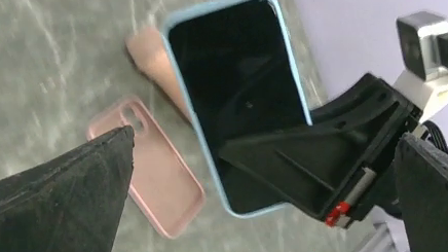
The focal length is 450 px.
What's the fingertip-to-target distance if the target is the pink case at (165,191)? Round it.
Approx. 15 inches
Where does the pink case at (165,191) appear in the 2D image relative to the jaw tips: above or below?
Below
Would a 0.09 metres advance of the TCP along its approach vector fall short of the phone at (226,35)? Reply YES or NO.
YES
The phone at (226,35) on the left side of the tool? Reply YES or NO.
YES
